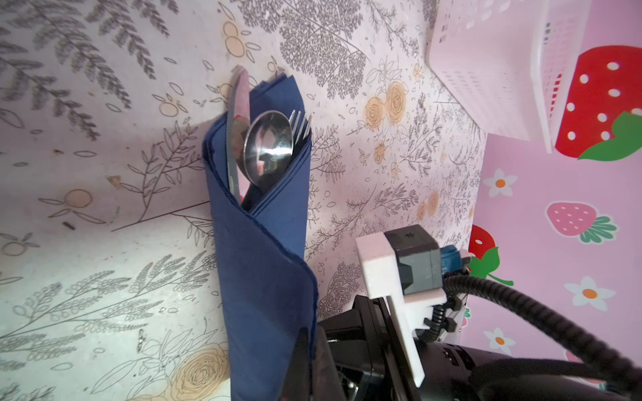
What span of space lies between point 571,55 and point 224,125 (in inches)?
22.79

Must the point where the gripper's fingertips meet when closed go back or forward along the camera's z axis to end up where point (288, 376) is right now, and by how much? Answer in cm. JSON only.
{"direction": "back", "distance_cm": 2.7}

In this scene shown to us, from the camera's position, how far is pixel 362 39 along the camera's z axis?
0.196 meters

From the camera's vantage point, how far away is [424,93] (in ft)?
0.924

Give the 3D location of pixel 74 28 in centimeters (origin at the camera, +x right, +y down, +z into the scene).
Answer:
(-9.7, -7.0, 9.2)

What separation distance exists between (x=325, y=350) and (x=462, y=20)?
0.305 m

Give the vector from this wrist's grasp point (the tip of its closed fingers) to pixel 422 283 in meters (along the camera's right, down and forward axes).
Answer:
(0.067, -0.010, 0.039)

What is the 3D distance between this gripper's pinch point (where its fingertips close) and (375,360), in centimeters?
8.2

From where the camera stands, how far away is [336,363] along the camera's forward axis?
0.494ft

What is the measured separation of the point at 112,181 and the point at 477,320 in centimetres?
81.1

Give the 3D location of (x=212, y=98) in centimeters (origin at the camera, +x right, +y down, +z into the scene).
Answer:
(-5.7, -6.0, 12.9)

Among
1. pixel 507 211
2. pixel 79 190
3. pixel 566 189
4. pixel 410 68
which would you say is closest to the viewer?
pixel 79 190

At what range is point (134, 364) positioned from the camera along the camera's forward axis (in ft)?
0.420

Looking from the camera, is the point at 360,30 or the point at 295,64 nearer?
the point at 295,64

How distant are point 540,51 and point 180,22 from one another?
0.834ft

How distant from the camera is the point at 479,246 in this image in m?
0.584

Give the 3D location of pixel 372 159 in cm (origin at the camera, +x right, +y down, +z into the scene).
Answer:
(6.3, -5.0, 23.6)

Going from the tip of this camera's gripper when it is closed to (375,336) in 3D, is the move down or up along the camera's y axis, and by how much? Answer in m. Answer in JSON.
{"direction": "down", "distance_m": 0.037}

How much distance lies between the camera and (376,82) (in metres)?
0.219

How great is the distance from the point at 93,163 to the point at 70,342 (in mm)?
82

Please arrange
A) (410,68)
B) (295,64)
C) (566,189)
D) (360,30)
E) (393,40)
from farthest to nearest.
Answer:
1. (566,189)
2. (410,68)
3. (393,40)
4. (360,30)
5. (295,64)

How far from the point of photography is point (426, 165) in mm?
320

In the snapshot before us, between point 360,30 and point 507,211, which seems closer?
point 360,30

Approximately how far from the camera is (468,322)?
0.638 m

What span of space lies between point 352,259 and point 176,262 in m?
0.169

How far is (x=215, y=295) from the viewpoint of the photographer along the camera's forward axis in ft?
0.500
